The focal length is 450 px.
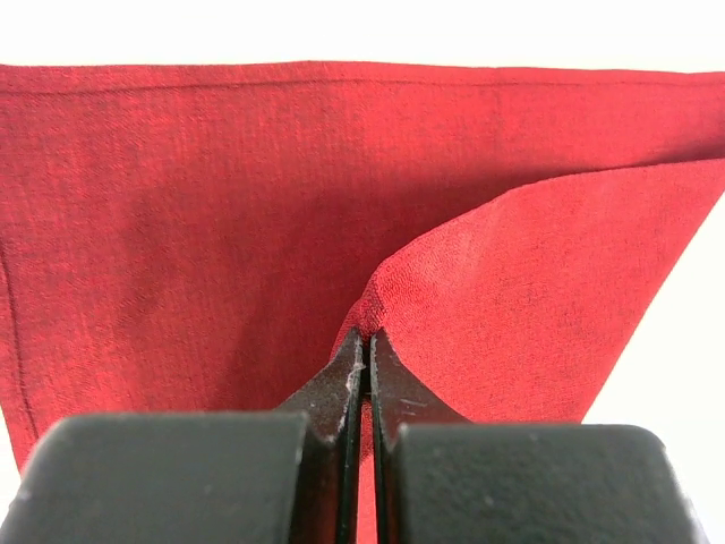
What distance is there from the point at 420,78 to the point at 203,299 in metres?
0.153

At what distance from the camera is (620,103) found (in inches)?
11.45

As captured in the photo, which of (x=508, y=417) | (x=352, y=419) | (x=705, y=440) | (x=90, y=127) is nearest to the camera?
(x=352, y=419)

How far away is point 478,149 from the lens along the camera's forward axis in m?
0.250

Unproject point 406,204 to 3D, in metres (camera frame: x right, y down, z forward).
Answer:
(0.020, -0.037, 0.235)

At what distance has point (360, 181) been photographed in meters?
0.222

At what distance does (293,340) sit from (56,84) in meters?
0.142

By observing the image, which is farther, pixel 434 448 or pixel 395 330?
pixel 395 330

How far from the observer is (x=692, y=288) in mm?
376

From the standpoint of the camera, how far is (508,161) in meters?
0.260

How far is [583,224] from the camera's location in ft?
0.908

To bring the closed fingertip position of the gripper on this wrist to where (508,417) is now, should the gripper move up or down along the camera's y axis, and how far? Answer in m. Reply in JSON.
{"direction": "down", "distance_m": 0.075}

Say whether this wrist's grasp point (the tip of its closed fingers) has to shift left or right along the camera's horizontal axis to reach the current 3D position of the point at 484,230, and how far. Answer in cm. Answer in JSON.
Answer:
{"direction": "right", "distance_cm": 6.1}

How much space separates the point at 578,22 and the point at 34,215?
0.305m

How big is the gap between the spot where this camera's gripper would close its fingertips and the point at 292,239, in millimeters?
79

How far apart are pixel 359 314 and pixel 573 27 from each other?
0.239 m

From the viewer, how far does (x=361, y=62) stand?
8.36 inches

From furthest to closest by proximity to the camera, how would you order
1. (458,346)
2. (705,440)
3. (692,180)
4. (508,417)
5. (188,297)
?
(705,440) > (692,180) > (508,417) > (458,346) > (188,297)

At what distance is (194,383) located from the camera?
0.203 meters

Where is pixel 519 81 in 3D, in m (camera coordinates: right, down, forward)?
(0.087, -0.112, 0.256)

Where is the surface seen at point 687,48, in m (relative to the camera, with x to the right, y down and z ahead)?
(0.231, -0.164, 0.318)

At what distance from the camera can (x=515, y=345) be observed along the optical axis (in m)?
0.273

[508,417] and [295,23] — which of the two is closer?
[295,23]

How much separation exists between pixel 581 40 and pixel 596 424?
12.10 inches

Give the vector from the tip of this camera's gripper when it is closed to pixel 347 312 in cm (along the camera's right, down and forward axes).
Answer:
(-1.0, 0.1, 8.2)

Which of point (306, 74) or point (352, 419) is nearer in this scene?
point (352, 419)

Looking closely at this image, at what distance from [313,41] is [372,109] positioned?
0.041 m
